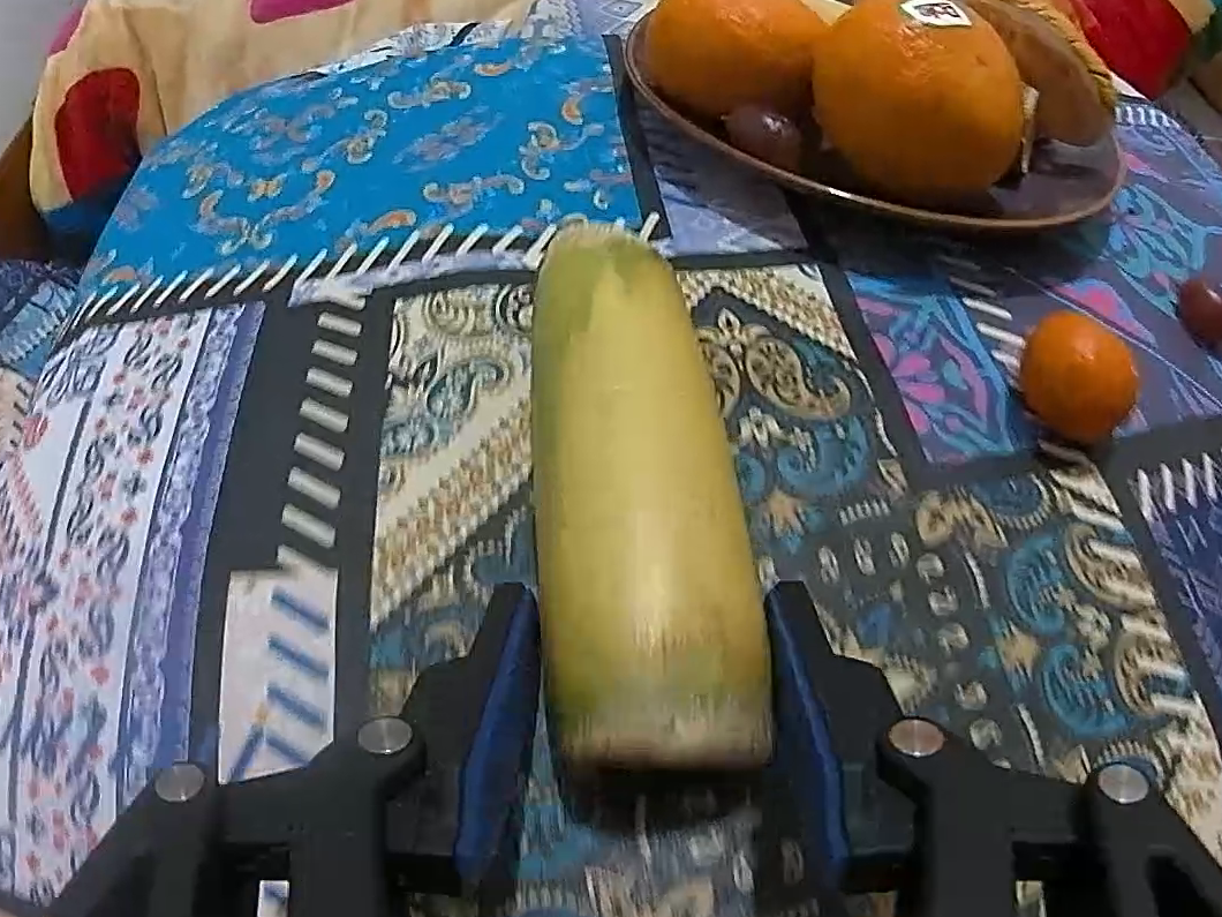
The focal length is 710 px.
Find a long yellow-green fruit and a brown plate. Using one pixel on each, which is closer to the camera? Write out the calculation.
Long yellow-green fruit: at (654, 634), depth ≈ 10.1 cm
Brown plate: at (1064, 187), depth ≈ 21.0 cm
Depths: 10.1 < 21.0
Closer to the camera: long yellow-green fruit
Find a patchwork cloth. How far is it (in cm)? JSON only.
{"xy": [250, 504], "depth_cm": 14.3}
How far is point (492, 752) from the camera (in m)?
0.081
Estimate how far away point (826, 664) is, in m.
0.094
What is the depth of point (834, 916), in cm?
9.7
